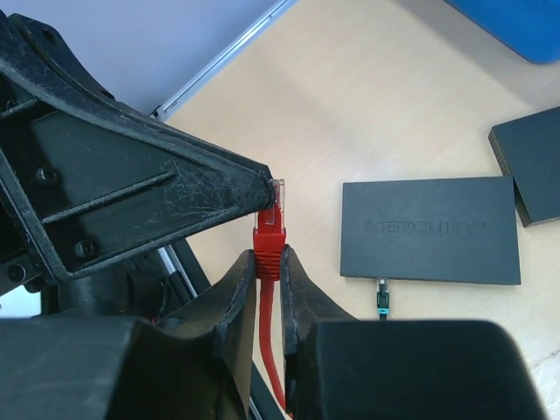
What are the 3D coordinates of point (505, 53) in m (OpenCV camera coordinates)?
(0.238, -0.169, 0.364)

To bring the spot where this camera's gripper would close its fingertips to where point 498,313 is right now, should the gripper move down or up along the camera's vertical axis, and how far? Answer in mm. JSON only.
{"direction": "down", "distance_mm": 73}

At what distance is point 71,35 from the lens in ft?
1.412

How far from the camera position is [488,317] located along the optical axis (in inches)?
12.37

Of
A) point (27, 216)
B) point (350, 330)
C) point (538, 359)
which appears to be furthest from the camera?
point (538, 359)

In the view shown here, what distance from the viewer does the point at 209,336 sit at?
5.8 centimetres

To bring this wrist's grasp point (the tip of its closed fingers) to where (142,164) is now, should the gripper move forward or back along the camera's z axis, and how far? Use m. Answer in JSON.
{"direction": "back", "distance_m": 0.024}

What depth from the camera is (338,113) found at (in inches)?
16.51

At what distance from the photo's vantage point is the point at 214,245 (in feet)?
1.438

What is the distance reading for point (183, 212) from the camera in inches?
5.11

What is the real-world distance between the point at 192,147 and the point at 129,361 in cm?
10.1

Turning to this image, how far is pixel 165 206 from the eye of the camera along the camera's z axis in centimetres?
12.9

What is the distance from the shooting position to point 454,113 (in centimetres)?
36.8

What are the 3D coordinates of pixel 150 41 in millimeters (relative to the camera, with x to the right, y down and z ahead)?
(-186, -244, 488)

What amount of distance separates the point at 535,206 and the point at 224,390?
0.333 m

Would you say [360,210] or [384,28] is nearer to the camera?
[360,210]

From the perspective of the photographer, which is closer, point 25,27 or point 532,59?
point 25,27

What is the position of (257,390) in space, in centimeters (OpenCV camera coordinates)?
(-2.6, 19.5, 37.6)

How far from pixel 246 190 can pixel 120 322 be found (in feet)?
0.315

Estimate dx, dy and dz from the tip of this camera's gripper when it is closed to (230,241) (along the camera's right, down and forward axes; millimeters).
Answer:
(-58, 16, 283)

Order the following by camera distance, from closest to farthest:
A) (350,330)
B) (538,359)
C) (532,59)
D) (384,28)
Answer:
(350,330) → (538,359) → (532,59) → (384,28)

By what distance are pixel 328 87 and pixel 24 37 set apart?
35.9cm

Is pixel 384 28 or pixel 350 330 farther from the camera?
pixel 384 28

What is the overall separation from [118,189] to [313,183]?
0.988 feet

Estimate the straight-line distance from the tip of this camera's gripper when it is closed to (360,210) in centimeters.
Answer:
22.6

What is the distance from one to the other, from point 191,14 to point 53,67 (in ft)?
1.429

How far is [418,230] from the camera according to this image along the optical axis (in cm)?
33.1
